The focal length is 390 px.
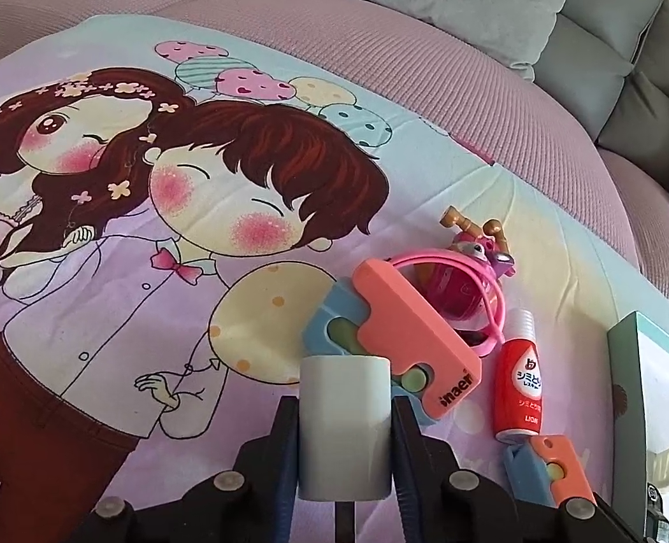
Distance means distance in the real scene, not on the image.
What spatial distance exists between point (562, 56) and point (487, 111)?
497mm

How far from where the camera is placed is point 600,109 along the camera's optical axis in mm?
714

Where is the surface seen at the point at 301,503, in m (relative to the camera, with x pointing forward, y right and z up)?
(0.125, -0.012, -0.084)

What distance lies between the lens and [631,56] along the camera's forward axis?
67.0 cm

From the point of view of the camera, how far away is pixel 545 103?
57.3 cm

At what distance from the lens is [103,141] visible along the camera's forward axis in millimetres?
194

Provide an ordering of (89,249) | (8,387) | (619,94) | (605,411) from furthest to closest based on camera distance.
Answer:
(619,94), (605,411), (89,249), (8,387)

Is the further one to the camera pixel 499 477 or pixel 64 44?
pixel 64 44

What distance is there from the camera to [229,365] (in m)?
0.152

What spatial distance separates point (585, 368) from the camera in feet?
0.697

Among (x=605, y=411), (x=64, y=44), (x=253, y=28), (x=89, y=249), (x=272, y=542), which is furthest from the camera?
(x=253, y=28)

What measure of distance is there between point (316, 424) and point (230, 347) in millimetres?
69

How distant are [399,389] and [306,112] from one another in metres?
0.210

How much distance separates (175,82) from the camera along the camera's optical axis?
0.248 m

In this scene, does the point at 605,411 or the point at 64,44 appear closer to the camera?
the point at 605,411

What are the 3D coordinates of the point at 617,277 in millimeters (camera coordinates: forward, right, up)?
(295, 261, 1)

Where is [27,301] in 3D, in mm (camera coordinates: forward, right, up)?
(133, -135, -9)

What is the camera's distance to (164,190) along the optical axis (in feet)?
0.626

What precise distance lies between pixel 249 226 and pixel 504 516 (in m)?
0.169

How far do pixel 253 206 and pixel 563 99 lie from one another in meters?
0.840

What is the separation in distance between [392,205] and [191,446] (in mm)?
174

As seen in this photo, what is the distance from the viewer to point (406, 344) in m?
0.150

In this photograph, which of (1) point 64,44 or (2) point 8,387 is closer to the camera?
(2) point 8,387
